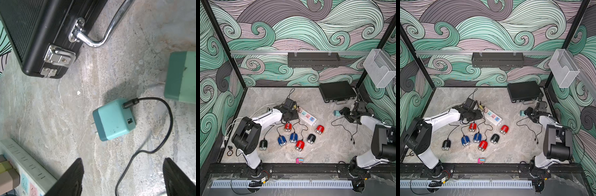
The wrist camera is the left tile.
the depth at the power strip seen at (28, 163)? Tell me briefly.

The camera is separated from the power strip seen at (28, 163) by 32.2 centimetres.

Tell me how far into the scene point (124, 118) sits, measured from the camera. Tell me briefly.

Measured from the camera, point (124, 118) is 13.4 centimetres away.

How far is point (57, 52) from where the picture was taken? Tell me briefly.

Point (57, 52) sits 18.5 centimetres from the camera.

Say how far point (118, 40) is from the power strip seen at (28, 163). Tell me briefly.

From point (118, 40) to the power strip seen at (28, 163) it is 33.3 centimetres.

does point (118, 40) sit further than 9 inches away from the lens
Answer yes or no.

No.

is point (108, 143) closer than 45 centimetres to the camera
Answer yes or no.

Yes.

